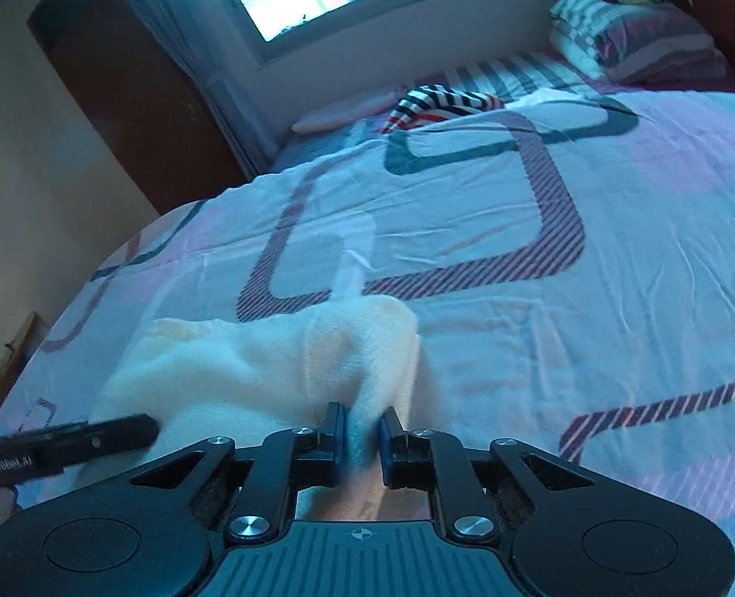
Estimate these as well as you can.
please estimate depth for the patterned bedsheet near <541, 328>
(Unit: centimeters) 16.2
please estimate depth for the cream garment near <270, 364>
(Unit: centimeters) 16.5
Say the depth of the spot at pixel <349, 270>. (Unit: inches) 10.0
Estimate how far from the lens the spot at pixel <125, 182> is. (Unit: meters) 2.145
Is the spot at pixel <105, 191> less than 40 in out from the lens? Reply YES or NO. NO
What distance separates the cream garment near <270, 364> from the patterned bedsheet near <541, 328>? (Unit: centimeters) 12.4
